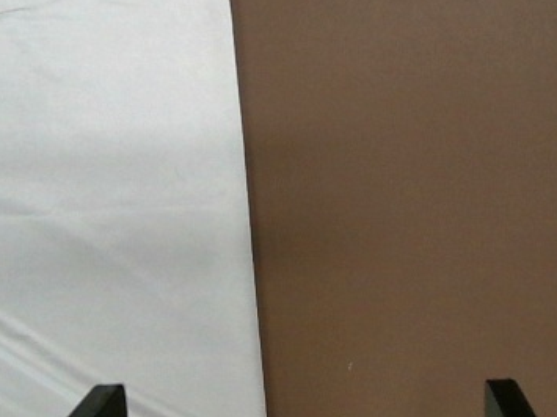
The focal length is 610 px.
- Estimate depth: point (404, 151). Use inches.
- 23.5 inches
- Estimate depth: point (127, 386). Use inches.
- 27.1 inches
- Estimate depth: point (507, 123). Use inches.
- 22.8 inches
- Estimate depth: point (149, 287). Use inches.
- 25.9 inches
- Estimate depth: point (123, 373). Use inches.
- 26.9 inches
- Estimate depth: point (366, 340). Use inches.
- 25.6 inches
